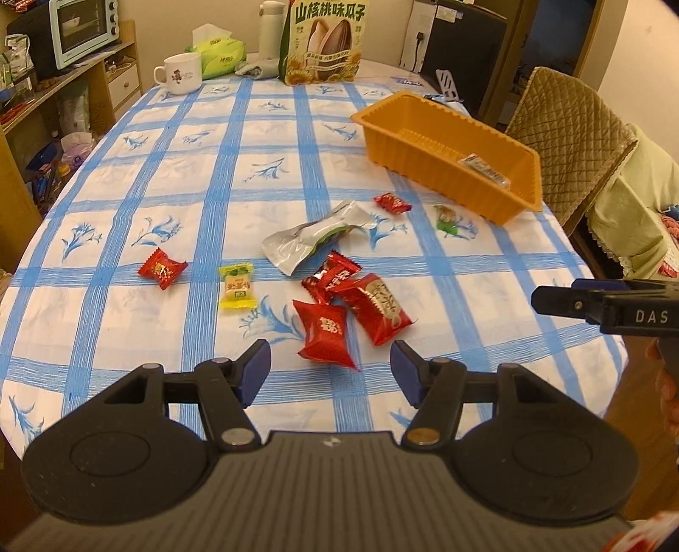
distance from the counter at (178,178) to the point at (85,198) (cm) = 14.6
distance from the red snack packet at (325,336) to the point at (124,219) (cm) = 28.0
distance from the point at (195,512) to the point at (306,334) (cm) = 21.3
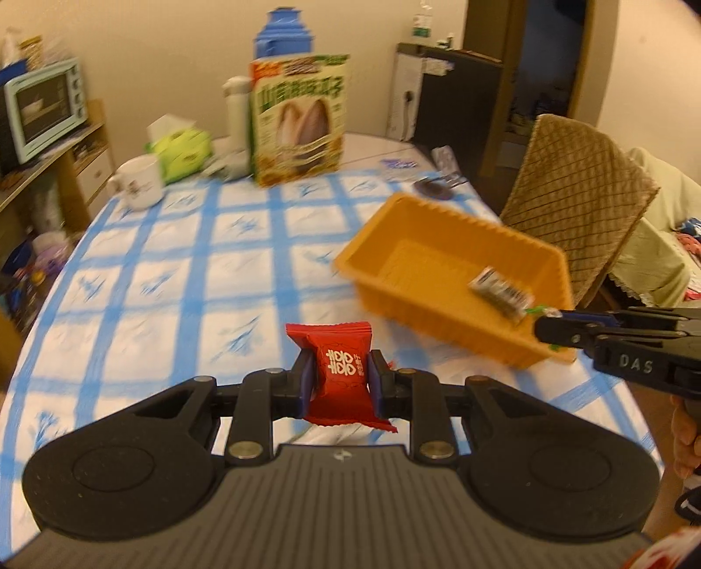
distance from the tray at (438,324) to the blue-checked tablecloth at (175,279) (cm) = 33.3
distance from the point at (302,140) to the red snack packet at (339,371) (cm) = 54.1
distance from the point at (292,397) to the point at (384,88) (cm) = 134.9
